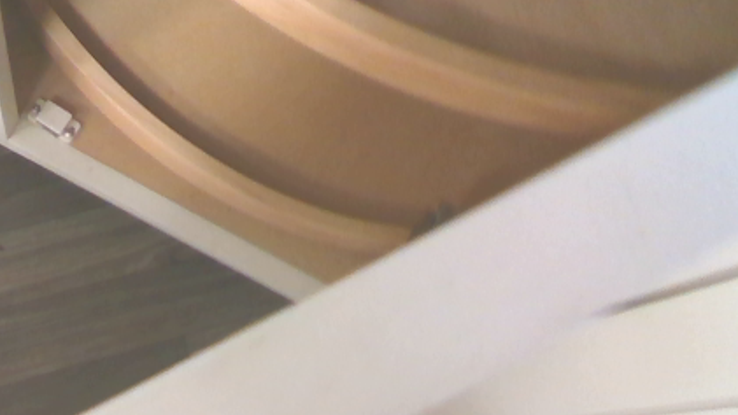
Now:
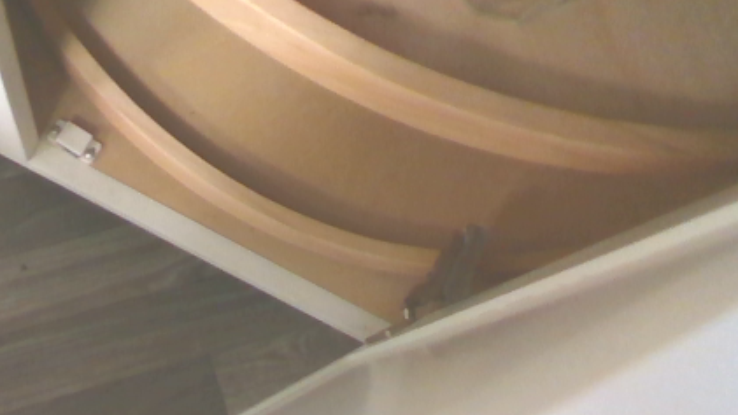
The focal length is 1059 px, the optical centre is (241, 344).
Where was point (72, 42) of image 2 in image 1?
[54, 21]
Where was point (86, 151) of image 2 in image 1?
[66, 130]
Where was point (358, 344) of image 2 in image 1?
hidden
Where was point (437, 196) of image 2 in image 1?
[409, 175]
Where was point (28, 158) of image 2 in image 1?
[8, 136]
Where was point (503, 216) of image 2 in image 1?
[473, 194]
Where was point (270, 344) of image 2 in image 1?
[245, 325]
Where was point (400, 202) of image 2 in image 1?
[373, 180]
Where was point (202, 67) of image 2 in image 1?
[181, 47]
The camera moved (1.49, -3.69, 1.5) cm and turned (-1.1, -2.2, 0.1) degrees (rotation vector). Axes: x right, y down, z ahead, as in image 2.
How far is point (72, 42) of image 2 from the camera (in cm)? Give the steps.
Same point in image 1: (54, 21)
Lens distortion: small
Corrected for the turn = (54, 21) rotated by (1.1, 2.2, -0.1) degrees = (94, 1)
Shift in y = 1 - 42 = -41 px
Pixels from centre = 1 - 344 = -343 px
Depth = (focal length * move down - pixels from centre * move ahead) / shift = (1059 * (-3.69) - (-343) * 1.5) / (-41) = (-3907.71 - (-514.5)) / (-41) = -3393.21 / (-41) = 82.8 cm
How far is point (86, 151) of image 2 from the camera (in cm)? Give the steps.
Same point in image 1: (66, 130)
Lens distortion: small
Corrected for the turn = (66, 130) rotated by (1.1, 2.2, -0.1) degrees = (107, 110)
Shift in y = 110 - 151 = -41 px
Pixels from centre = 110 - 344 = -234 px
Depth = (focal length * move down - pixels from centre * move ahead) / shift = (1059 * (-3.69) - (-234) * 1.5) / (-41) = (-3907.71 - (-351)) / (-41) = -3556.71 / (-41) = 86.7 cm
